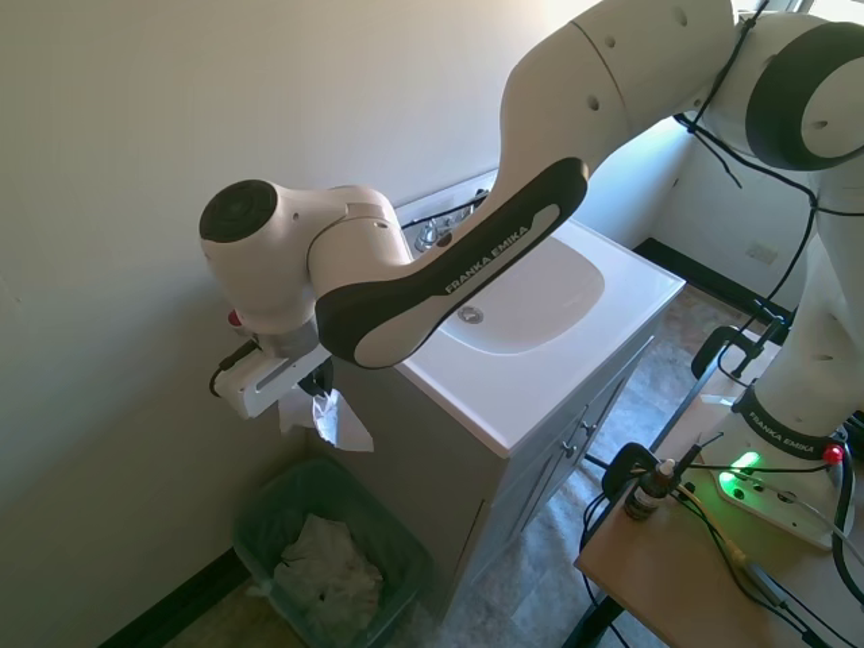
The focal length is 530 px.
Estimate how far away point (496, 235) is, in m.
0.406
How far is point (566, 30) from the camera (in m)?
0.406
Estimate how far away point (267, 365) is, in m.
0.567
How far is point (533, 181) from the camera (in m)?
0.398
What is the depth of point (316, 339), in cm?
55.8
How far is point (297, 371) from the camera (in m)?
0.616
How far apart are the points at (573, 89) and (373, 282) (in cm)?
21.1
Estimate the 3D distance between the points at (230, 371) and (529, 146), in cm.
37.2
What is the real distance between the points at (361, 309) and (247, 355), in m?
0.202
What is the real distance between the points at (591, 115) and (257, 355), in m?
0.398
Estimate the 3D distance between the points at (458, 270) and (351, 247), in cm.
9.8
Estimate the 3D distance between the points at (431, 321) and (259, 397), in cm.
25.6
